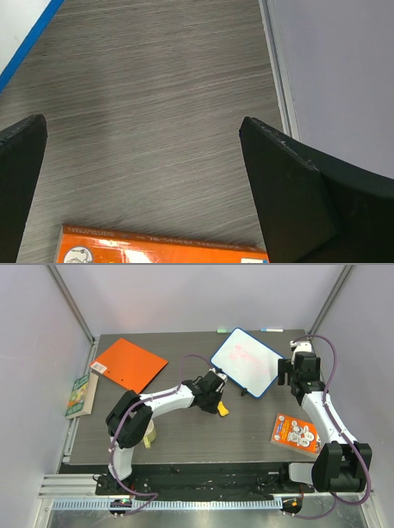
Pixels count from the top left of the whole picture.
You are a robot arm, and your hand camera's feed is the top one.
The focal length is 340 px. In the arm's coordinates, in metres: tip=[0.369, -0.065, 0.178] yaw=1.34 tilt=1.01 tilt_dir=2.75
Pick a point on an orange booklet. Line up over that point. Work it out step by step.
Orange booklet: pixel (164, 258)
Where the gripper would land: (100, 122)
Offset right in the picture ≈ 0.055 m
Offset up in the picture ≈ -0.116 m
Picture right, in the arm's axes = (cos(yaw), sin(yaw)) = (cos(1.34), sin(1.34)) = (0.229, 0.973)
Picture up, in the arm's axes = (-sin(yaw), cos(yaw)) = (-0.973, 0.229)
Move = offset right * picture right + offset up * picture up = 0.055 * (0.229, 0.973) + (-0.116) * (-0.973, 0.229) = (0.125, 0.027) m
Goal = tip + move = (0.369, -0.065) + (0.125, 0.027) = (0.494, -0.038) m
Length of the move = sqrt(0.125^2 + 0.027^2) = 0.128 m
Lined up before the move (within 0.02 m)? 0.128 >= 0.02, so no
